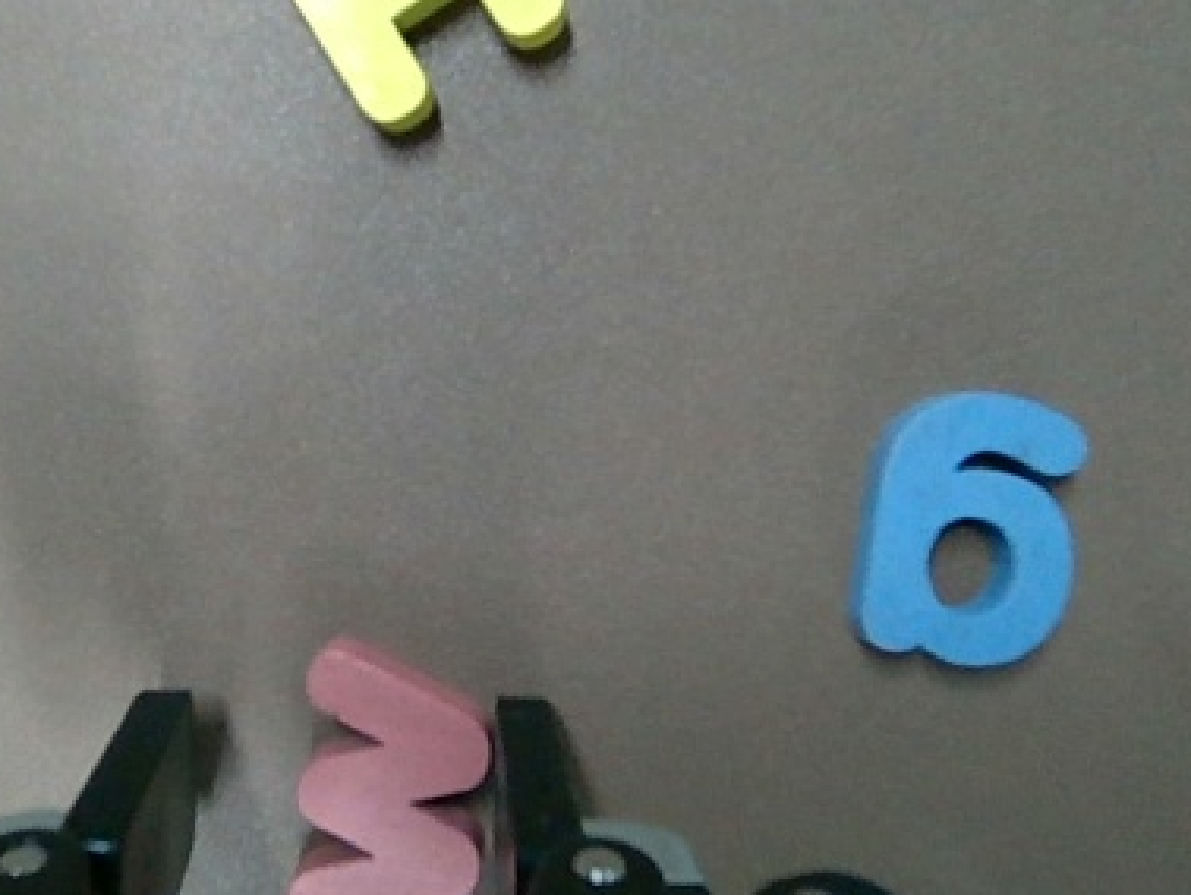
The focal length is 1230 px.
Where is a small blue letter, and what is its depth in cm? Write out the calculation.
Pixel: (968, 458)
Edge pixels: (949, 664), (994, 393)
Size in pixels = sqrt((994 - 949)**2 + (664 - 393)**2) = 275 px
True size ~ 3.3 cm
Distance = focal length * true size / size in pixels = 1230 * 3.3 / 275 = 14.8 cm
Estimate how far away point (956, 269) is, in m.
0.154
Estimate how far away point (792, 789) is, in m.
0.154
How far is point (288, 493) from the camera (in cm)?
16.3
